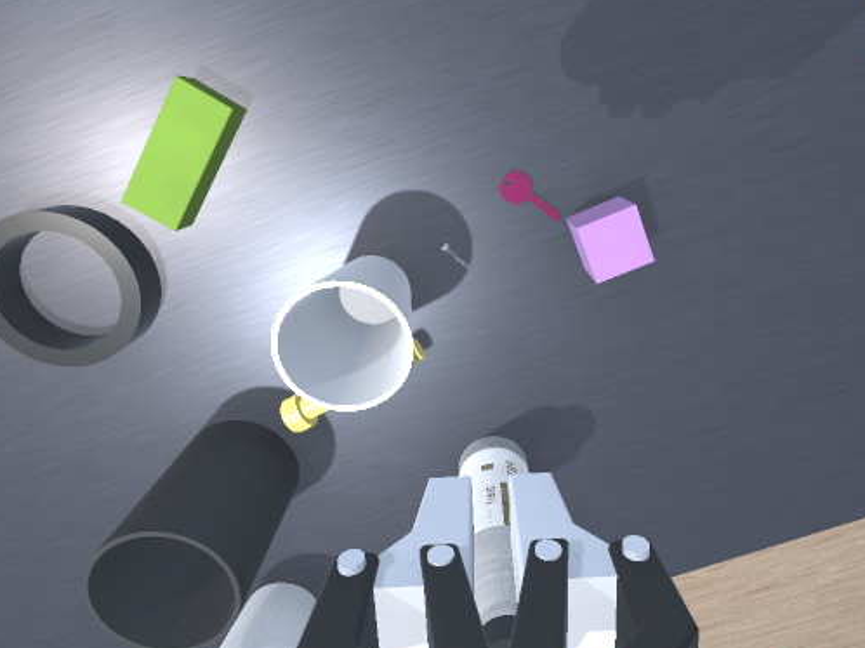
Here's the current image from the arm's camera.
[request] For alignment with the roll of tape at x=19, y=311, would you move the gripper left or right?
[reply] Left.
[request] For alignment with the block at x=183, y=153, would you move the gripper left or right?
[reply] Left.
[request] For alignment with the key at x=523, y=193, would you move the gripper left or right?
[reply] Right.
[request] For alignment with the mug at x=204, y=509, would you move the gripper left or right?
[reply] Left.
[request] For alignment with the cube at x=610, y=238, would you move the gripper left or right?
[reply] Right.
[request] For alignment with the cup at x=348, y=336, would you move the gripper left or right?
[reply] Left.
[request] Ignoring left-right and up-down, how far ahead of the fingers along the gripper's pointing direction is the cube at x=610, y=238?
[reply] Approximately 0.216 m.
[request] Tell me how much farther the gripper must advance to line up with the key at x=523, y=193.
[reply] Approximately 0.248 m.
